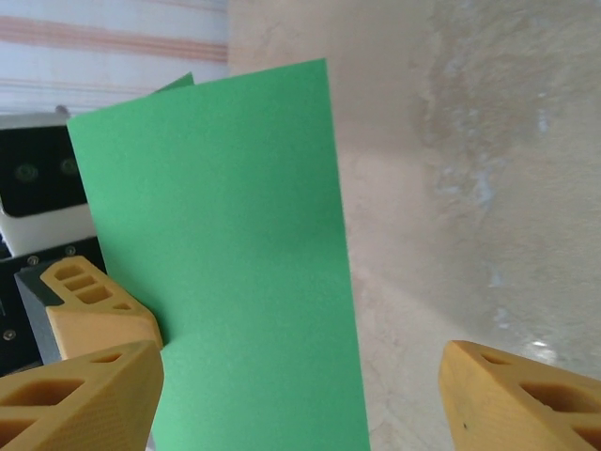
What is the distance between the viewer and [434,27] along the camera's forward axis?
0.215 metres

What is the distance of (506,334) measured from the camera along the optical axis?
18.8cm

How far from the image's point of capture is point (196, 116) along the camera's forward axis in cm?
11.5

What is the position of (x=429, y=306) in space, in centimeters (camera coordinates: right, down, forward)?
(8.5, 5.4, 23.7)

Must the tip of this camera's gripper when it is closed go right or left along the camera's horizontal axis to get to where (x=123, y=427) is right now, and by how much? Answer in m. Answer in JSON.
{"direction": "left", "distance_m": 0.037}

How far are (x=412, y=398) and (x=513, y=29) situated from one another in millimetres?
233

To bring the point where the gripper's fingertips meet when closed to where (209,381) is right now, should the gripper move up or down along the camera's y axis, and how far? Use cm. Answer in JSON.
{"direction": "down", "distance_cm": 2.7}

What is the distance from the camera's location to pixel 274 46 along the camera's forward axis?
0.439 metres

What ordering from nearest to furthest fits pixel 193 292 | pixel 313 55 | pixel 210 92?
pixel 210 92 < pixel 193 292 < pixel 313 55

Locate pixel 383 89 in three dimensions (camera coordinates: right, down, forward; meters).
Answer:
(0.061, -0.095, 0.262)

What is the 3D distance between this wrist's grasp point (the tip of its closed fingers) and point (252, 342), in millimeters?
41

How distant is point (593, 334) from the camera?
0.151 meters

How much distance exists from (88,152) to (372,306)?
22.9cm

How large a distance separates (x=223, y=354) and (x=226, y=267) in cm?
3.5

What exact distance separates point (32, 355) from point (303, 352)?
13.6cm

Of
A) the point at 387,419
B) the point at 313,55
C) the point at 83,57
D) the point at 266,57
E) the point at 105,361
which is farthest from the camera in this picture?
the point at 83,57

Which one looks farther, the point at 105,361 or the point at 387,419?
the point at 387,419

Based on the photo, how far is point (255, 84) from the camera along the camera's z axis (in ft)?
0.351

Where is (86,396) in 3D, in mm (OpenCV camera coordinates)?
(-38, 31, 65)

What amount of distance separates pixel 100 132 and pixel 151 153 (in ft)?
0.082

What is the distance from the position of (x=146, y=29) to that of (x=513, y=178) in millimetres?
644

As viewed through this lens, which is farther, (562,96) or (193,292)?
(562,96)

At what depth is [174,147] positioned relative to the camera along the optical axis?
0.398ft

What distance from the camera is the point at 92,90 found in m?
0.609

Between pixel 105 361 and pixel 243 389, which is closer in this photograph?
pixel 105 361

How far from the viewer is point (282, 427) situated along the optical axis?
0.136 m

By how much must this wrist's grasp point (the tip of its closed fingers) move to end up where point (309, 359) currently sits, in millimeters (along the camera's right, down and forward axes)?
(3, 12, 31)
